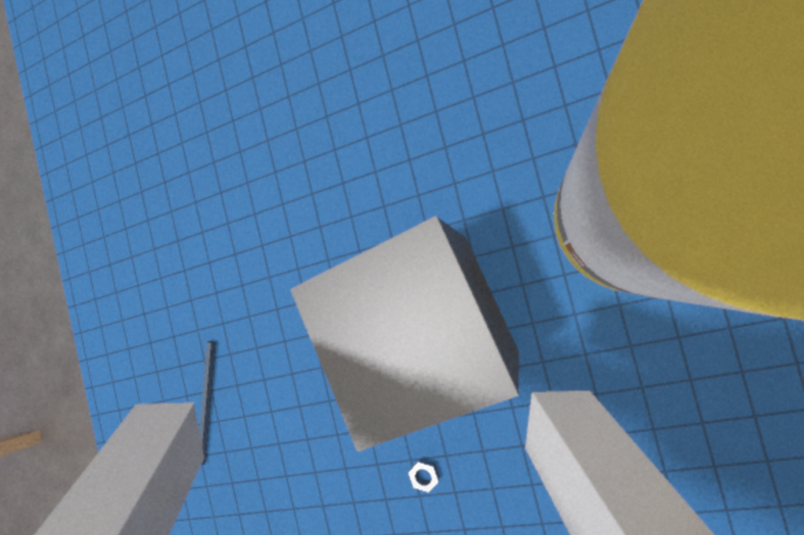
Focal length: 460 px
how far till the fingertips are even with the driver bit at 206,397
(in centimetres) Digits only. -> 9.9
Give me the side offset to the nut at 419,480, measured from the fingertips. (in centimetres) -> right: 2.2
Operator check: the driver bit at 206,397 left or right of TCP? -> left
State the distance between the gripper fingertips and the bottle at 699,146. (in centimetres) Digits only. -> 6.8
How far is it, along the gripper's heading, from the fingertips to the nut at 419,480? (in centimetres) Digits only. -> 6.2
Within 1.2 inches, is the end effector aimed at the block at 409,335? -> yes
